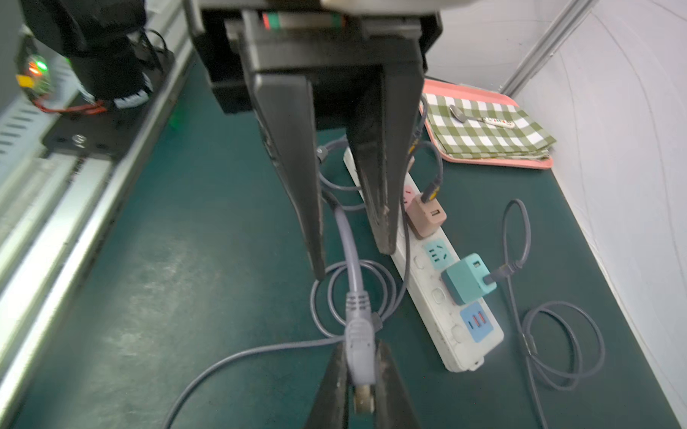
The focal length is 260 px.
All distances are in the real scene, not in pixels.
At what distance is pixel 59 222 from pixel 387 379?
1.135 feet

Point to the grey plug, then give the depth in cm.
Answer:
(361, 346), 8.9 cm

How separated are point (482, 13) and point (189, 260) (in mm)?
722

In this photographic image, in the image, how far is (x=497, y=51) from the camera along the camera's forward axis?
619mm

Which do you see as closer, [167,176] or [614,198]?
[167,176]

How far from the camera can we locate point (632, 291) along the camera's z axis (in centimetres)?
42.6

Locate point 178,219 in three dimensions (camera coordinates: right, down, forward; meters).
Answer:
(-0.184, 0.005, 0.298)

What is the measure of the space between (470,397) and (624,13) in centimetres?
74.4

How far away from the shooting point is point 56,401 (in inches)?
8.18

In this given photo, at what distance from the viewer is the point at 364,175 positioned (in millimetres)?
132

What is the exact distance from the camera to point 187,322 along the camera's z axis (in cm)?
25.2

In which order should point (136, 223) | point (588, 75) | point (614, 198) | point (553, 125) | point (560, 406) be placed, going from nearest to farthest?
1. point (136, 223)
2. point (560, 406)
3. point (614, 198)
4. point (588, 75)
5. point (553, 125)

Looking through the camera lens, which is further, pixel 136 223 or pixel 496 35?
pixel 496 35

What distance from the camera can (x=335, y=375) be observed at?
2.99 inches

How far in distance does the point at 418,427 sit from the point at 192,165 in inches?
14.21

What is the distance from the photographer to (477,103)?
592 mm

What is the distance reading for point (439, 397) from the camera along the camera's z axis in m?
0.277

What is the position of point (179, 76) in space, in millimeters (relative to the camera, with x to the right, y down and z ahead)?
(-244, -193, 395)
